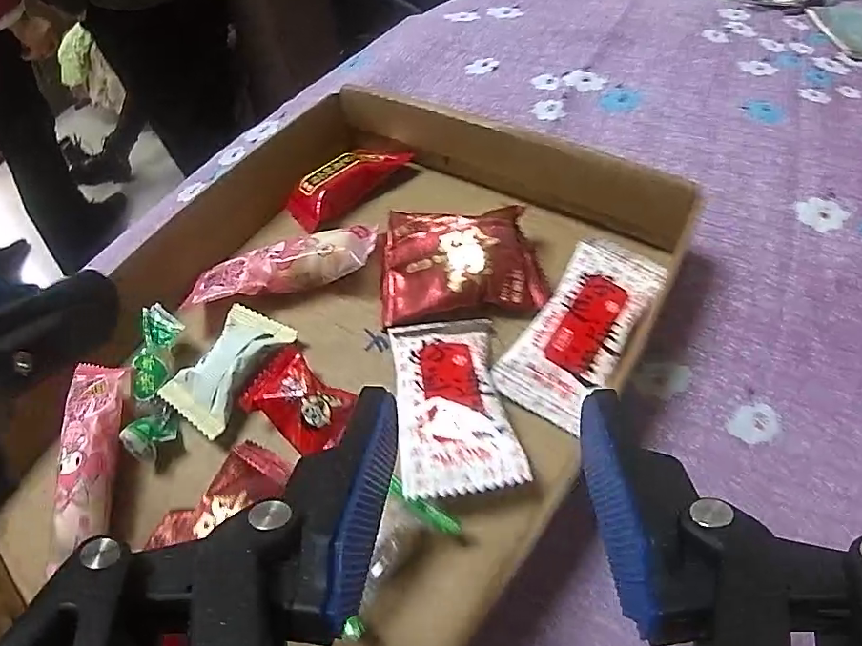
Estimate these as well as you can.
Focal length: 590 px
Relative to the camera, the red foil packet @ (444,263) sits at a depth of 8.8 in.
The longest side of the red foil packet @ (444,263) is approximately 2.4 in.
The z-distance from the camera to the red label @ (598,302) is 8.4 in.
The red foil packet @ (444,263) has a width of 1.5 in.
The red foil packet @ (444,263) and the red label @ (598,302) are 2.4 in apart.
